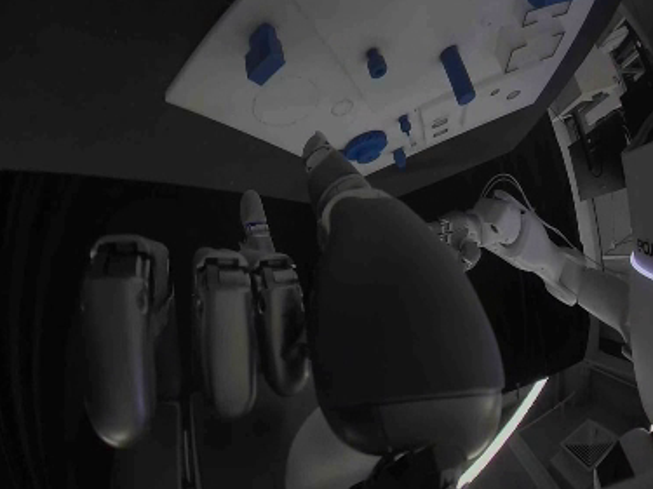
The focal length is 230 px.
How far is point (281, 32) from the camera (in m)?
0.132
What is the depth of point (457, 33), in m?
0.135
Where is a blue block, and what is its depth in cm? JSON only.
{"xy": [263, 58], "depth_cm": 11.9}
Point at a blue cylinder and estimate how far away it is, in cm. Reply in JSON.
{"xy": [464, 93], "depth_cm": 14.6}
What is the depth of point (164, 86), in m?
0.145
